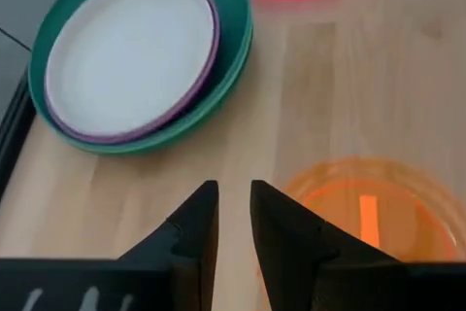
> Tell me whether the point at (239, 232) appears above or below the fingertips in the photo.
Below
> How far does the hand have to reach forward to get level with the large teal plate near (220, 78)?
19.6 centimetres
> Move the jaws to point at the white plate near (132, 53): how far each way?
8.8 centimetres left / 3.2 centimetres up
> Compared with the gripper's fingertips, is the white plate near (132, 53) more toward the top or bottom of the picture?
Top
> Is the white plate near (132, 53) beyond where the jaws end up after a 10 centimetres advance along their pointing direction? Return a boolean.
True
